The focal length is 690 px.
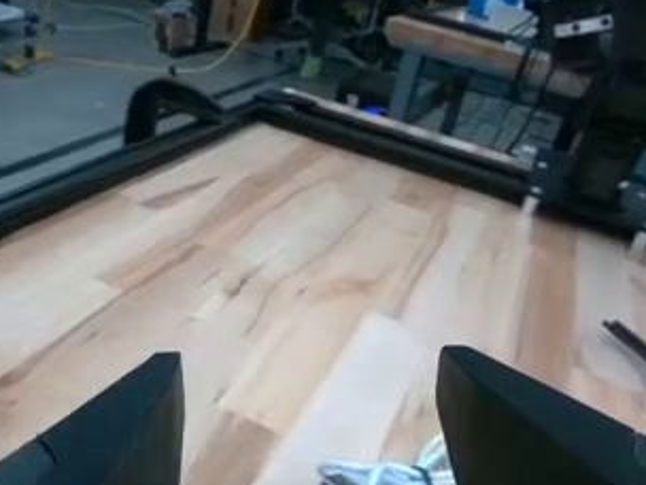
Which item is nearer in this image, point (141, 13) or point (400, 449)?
point (400, 449)

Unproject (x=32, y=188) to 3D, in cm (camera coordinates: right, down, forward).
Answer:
(-20.7, -3.9, 47.1)

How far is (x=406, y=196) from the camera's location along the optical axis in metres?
0.688

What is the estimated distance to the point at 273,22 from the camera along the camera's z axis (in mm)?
4968

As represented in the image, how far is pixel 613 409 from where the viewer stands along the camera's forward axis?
42.9 cm

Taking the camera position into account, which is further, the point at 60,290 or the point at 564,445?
the point at 60,290

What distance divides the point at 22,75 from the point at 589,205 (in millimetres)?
3459

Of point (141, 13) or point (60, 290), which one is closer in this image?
point (60, 290)

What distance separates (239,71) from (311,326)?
13.589 ft

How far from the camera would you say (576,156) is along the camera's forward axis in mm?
722

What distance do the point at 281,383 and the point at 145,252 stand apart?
0.496ft

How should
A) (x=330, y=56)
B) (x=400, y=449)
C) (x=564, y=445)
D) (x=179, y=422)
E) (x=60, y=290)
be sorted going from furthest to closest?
(x=330, y=56) > (x=60, y=290) > (x=400, y=449) > (x=179, y=422) > (x=564, y=445)

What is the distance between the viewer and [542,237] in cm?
67.6

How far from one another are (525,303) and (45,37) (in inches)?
175.50

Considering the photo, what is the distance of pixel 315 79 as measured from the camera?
171.10 inches

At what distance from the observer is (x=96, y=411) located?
0.079m

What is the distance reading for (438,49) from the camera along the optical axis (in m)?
2.005

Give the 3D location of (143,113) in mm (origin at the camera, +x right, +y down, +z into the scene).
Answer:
(-187, -133, 699)

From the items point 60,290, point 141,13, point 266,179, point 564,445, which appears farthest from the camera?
point 141,13

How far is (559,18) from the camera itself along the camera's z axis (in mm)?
578

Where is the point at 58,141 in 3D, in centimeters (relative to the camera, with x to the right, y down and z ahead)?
(-112.2, -42.8, 281.7)

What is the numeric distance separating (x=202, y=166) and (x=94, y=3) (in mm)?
5130

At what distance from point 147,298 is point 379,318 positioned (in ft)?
0.499
